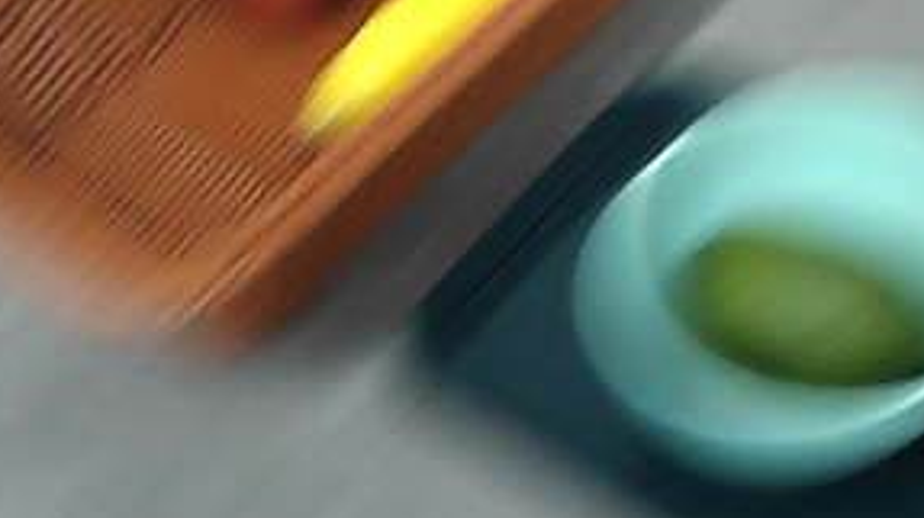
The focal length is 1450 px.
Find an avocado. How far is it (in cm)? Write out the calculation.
Position in the image: (809, 310)
Edges: (789, 383), (833, 251)
Size in the image = √((833 - 789)² + (383 - 251)²) = 139 px
Physical size ≈ 3.9 cm
Depth = focal length · physical size / size in the image = 1450 · 3.9 / 139 = 40.7 cm
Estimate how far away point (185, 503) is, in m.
0.453
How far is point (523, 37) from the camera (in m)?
0.502
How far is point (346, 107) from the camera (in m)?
0.492
